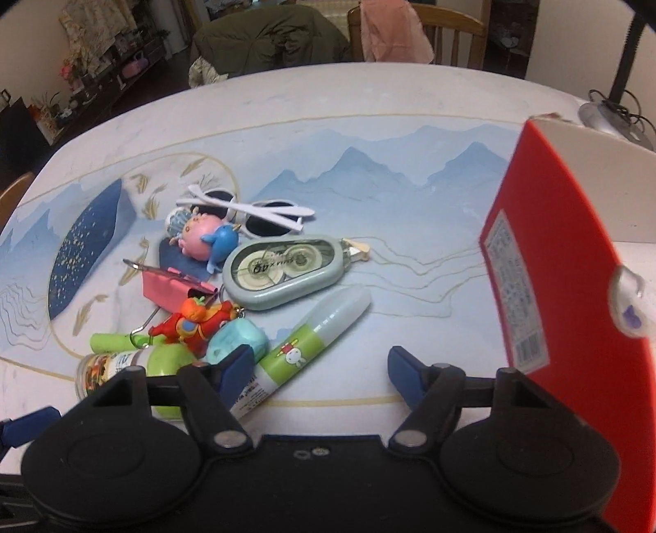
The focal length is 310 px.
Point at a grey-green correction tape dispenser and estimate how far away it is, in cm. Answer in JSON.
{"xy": [283, 271], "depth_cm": 19.7}
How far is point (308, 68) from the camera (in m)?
0.398
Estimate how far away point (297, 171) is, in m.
0.266
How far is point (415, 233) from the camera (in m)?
0.219
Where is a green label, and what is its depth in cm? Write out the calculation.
Pixel: (312, 340)
Opposite edges: (268, 375), (315, 334)
Span in the image = √((315 − 268)² + (375 − 334)²) = 62 px
True span ≈ 3.5 cm
Distance = focal length × true span / span in the image = 310 × 3.5 / 62 = 17.5 cm
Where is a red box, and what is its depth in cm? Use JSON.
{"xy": [574, 308], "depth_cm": 9.9}
